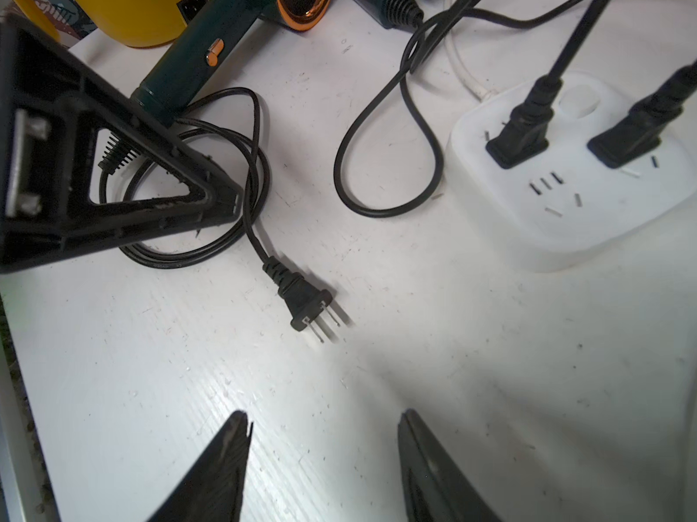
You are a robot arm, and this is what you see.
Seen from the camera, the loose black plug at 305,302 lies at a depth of 17 centimetres.
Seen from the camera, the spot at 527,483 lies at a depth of 14 centimetres.
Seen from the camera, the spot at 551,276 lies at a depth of 17 centimetres.
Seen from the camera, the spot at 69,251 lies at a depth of 9 centimetres.
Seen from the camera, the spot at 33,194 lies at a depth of 8 centimetres.
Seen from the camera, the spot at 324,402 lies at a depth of 16 centimetres.
